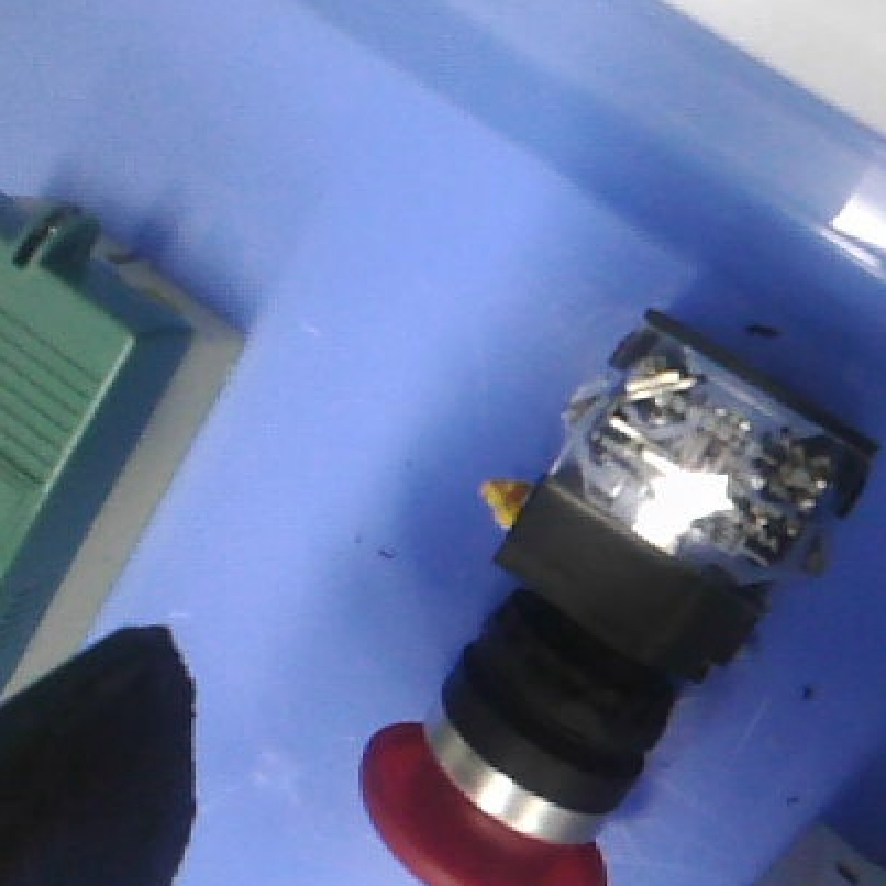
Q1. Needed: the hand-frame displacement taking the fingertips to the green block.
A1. left: 2.7 inches, up: 1.2 inches, forward: 1.6 inches

